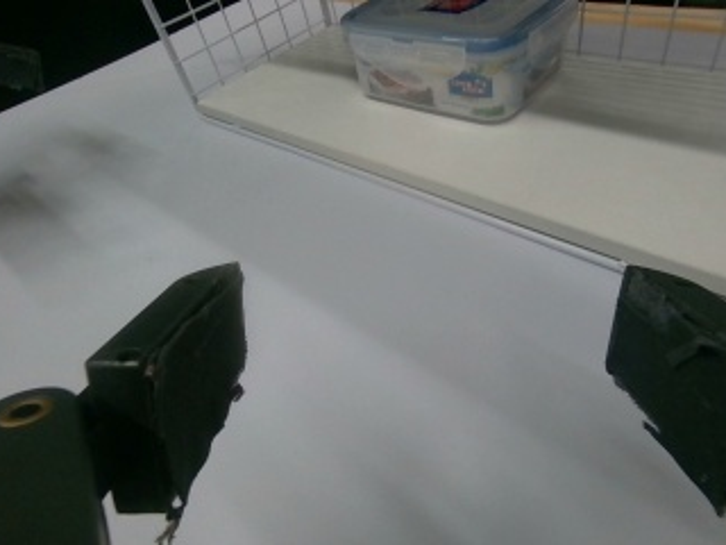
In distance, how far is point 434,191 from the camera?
0.847 feet

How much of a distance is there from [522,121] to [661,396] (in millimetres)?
227

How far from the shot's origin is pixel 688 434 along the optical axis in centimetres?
7.2

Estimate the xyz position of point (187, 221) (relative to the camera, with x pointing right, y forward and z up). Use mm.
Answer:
(-105, 300, 31)

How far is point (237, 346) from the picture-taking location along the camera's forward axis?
0.296 ft

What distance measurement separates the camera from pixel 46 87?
592 millimetres

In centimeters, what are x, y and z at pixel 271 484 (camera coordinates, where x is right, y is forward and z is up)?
(-3.2, 17.2, -7.4)

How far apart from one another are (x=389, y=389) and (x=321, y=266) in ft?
0.26

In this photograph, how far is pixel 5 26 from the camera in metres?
0.55

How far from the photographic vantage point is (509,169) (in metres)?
0.25

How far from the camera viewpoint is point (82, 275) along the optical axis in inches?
11.09

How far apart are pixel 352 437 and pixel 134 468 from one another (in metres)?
0.12

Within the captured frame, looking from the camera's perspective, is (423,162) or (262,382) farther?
(423,162)

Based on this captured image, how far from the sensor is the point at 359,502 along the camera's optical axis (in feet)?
0.53

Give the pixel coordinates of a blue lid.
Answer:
[452,21]

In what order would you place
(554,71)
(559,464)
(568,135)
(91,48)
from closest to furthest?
(559,464) → (568,135) → (554,71) → (91,48)

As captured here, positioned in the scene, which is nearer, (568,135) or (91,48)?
(568,135)

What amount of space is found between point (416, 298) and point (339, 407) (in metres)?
0.06
